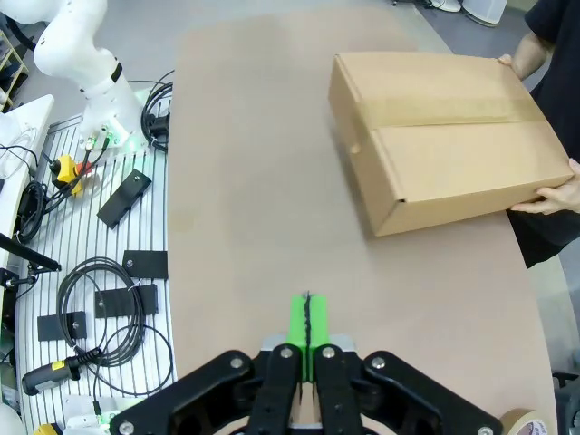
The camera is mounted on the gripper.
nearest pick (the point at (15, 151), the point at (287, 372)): point at (287, 372)
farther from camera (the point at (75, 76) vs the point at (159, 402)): point at (75, 76)
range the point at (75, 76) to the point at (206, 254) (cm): 47.9
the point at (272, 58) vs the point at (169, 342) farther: point at (272, 58)
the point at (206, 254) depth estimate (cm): 49.0
